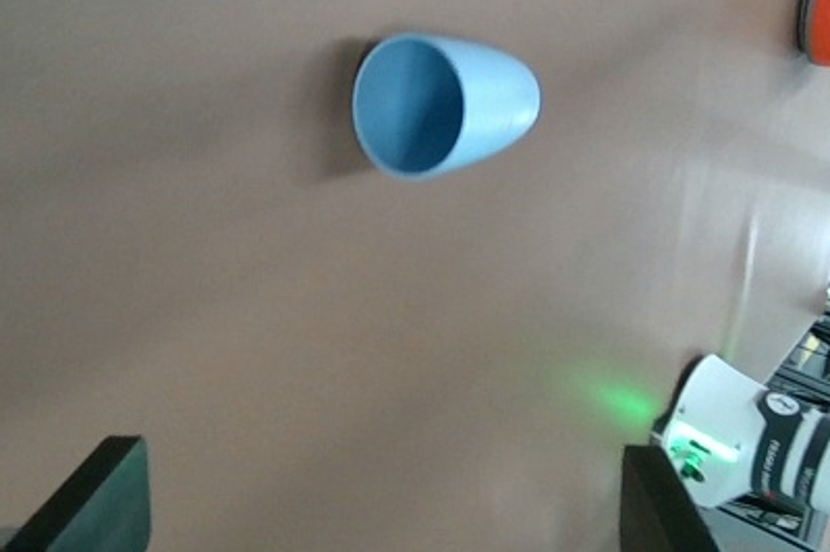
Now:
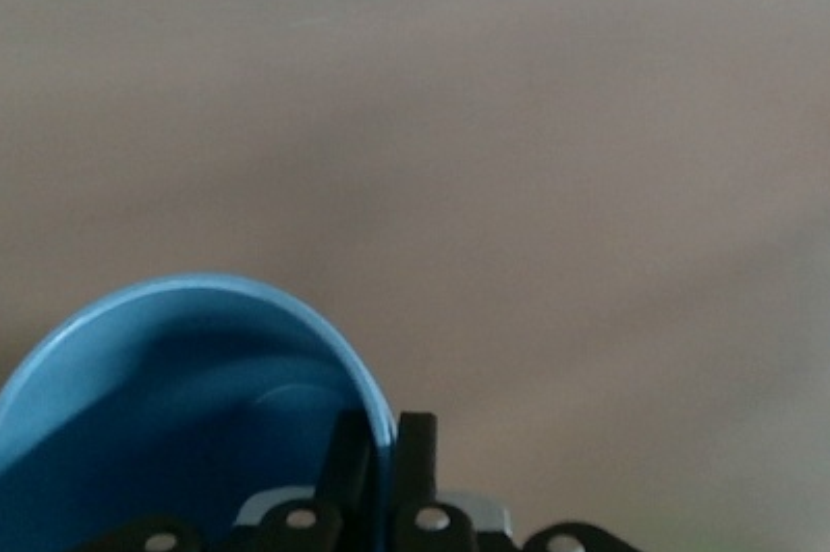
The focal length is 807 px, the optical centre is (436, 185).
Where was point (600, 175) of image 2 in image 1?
[555, 12]
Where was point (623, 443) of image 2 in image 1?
[553, 245]
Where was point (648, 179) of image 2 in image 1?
[587, 19]
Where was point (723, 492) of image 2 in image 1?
[614, 291]
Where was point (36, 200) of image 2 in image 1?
out of view
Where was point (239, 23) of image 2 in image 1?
out of view
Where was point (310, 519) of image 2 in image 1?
on the gripper
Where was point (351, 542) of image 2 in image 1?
on the gripper
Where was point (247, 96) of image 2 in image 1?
out of view
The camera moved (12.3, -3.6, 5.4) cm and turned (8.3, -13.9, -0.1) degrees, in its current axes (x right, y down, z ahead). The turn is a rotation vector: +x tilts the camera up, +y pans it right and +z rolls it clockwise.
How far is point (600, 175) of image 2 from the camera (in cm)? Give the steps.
Match in image 1: (555, 12)
Lens distortion: small
Without the rotation = (555, 12) rotated by (-8.3, 13.9, 0.1) degrees = (762, 125)
Disparity in x = 762 - 600 = 162 px
Pixels from centre = 762 - 436 = 326 px
Depth = (focal length · move right - pixels from centre · move ahead) / disparity = (807 · 12.3 - 326 · 5.4) / 162 = (9926.1 - 1760.4) / 162 = 8165.7 / 162 = 50.4 cm
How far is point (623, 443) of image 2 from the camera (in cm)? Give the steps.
Match in image 1: (553, 245)
Lens distortion: small
Without the rotation = (553, 245) rotated by (-8.3, 13.9, 0.1) degrees = (770, 374)
Disparity in x = 770 - 623 = 147 px
Pixels from centre = 770 - 436 = 334 px
Depth = (focal length · move right - pixels from centre · move ahead) / disparity = (807 · 12.3 - 334 · 5.4) / 147 = (9926.1 - 1803.6) / 147 = 8122.5 / 147 = 55.3 cm
